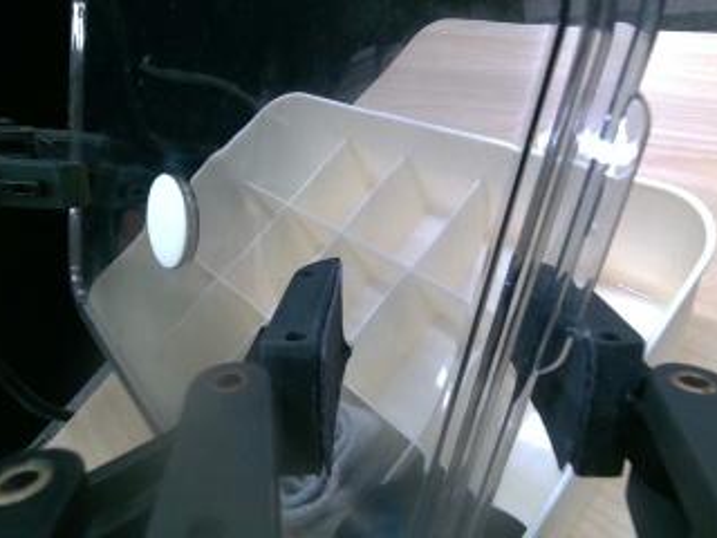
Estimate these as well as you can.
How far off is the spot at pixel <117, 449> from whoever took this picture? Maybe 33.9 cm.
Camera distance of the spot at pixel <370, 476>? Looks like 18.4 cm.
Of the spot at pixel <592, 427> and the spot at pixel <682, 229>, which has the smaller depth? The spot at pixel <592, 427>, by the look of it.
